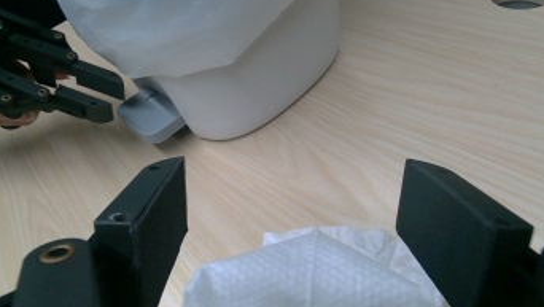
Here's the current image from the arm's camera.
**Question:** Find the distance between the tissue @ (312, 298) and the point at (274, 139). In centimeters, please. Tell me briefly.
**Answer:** Straight line: 15.3 centimeters.

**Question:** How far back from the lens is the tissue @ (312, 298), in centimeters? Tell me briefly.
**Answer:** Looks like 14.1 centimeters.

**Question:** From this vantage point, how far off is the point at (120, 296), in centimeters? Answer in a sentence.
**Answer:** Its depth is about 6.8 centimeters.

